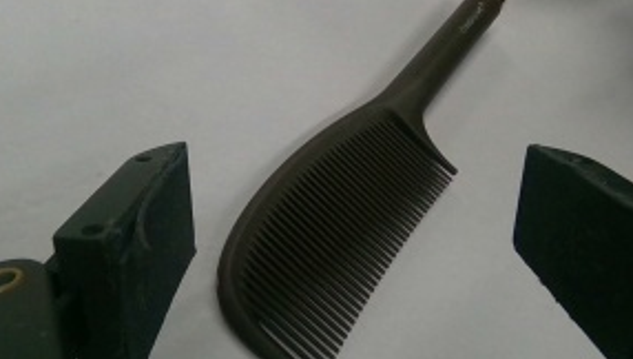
Query: What is the distance between the camera and the spot at (218,289)?
Result: about 14.5 cm
Query: When you look at this photo, can you tell me which of the two, the spot at (322,240) or the spot at (430,187), is positioned farther away from the camera that took it?
Result: the spot at (430,187)
Query: Who's farther from the camera here, the spot at (200,200) or the spot at (304,136)?
Result: the spot at (304,136)
Query: Say the depth of the spot at (100,176).
Result: about 15.1 cm
Query: Please report the distance between the lens and the spot at (25,105).
Result: about 15.4 cm
Query: Measure how far the spot at (25,105) and the spot at (218,289) are from each other.
Result: about 8.8 cm
